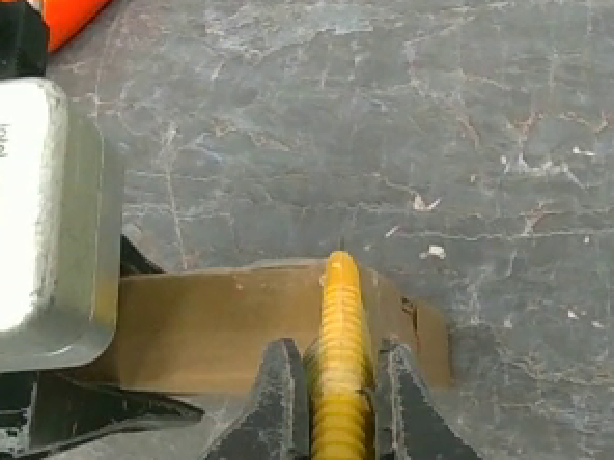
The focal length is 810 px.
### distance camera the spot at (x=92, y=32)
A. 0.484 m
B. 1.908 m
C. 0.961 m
A. 0.484 m

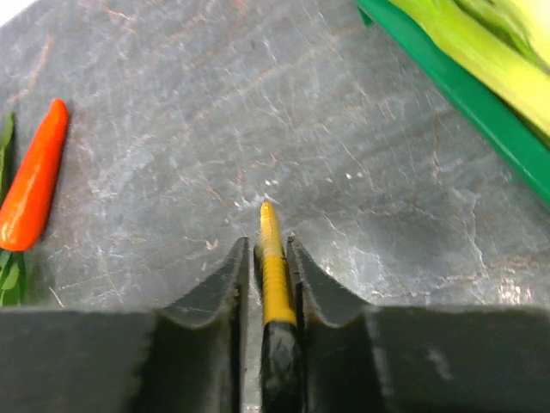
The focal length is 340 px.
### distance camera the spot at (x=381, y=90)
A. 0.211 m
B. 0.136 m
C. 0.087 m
A. 0.211 m

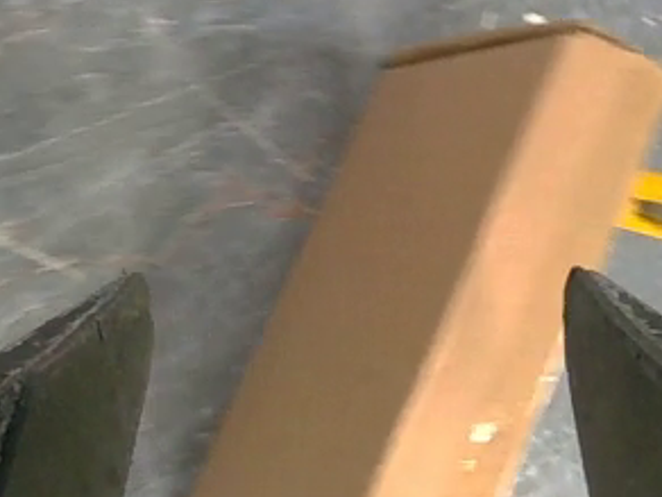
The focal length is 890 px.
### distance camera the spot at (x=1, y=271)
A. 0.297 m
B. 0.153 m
A. 0.297 m

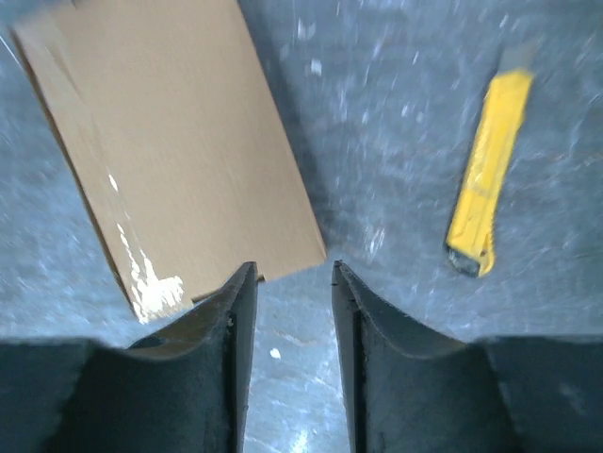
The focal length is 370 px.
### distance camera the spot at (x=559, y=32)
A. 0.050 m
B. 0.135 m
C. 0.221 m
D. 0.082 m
C. 0.221 m

